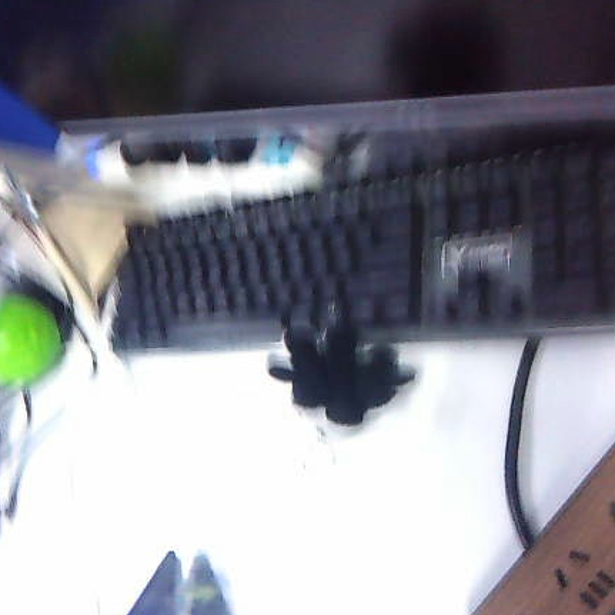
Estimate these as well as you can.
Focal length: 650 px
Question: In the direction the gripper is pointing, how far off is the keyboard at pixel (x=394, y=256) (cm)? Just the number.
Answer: 32

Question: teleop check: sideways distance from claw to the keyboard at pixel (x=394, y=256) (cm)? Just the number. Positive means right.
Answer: 10

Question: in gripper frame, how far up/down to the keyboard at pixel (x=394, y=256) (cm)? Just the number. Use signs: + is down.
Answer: 12

